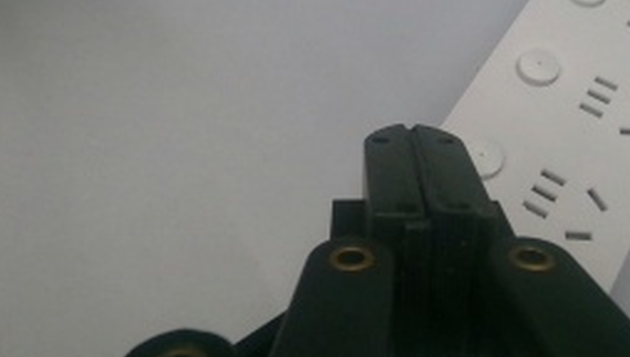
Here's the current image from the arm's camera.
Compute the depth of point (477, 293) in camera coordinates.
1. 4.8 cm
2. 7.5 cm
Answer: 2
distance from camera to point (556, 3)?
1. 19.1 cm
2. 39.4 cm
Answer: 1
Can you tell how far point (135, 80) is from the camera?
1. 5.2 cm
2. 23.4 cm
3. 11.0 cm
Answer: 2
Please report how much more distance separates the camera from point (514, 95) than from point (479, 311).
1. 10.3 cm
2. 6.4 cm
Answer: 1
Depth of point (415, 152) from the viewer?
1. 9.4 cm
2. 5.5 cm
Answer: 1
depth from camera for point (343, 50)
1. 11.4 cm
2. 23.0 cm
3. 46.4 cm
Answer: 2
